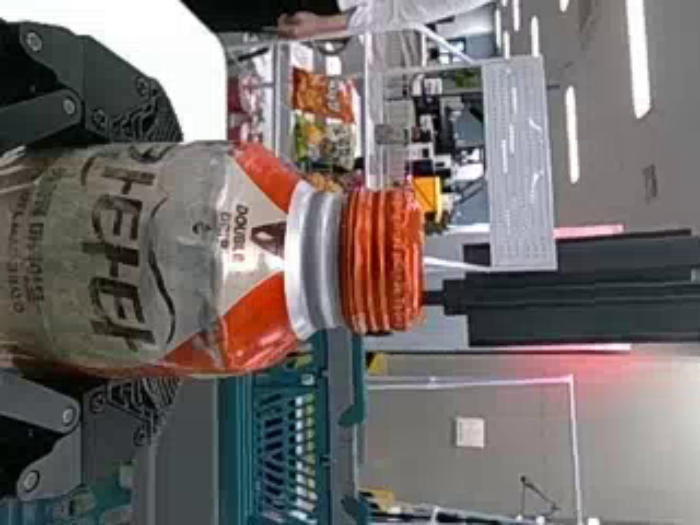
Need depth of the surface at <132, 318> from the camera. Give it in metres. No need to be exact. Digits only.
0.1
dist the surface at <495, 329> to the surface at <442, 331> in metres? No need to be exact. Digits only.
0.7
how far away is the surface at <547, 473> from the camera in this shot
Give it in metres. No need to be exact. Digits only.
2.0
